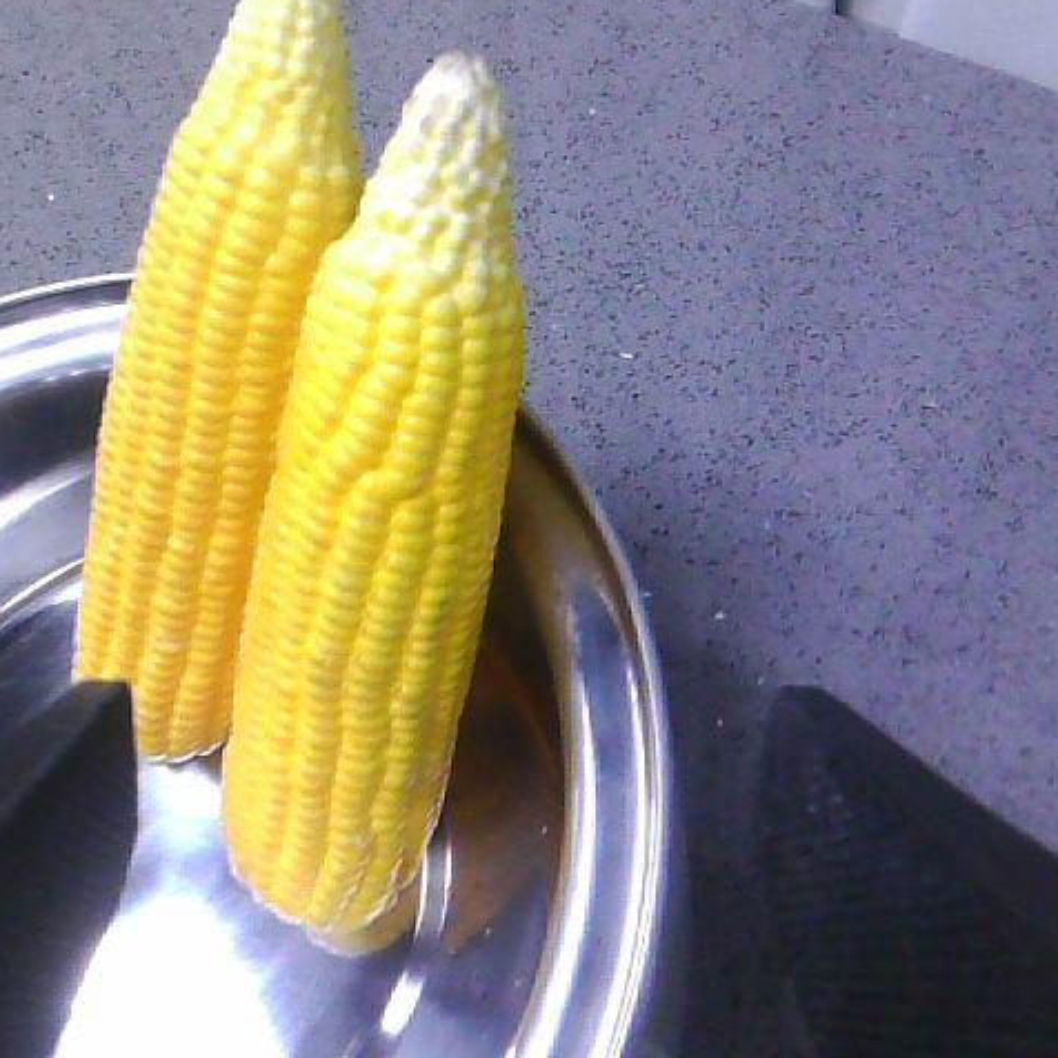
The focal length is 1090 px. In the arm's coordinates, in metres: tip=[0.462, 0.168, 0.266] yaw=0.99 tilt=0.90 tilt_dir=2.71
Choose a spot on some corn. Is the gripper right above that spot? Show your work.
Corn: at (376, 545)
Where the gripper would land: (539, 892)
Error right in the image ≈ -0.024 m
Error up in the image ≈ 0.053 m
Image right, in the arm's axes = (cos(yaw), sin(yaw)) = (cos(0.99), sin(0.99)) = (0.549, 0.836)
Image up, in the arm's axes = (-sin(yaw), cos(yaw)) = (-0.836, 0.549)
Move = error right × image right + error up × image up = -0.024 × (0.549, 0.836) + 0.053 × (-0.836, 0.549) = (-0.057, 0.009) m
New position = tip + move = (0.462, 0.168) + (-0.057, 0.009) = (0.405, 0.177) m
Length of the move = √((-0.057)² + 0.009²) = 0.058 m
Lined up (within 0.02 m)? 0.058 ≥ 0.02, so no
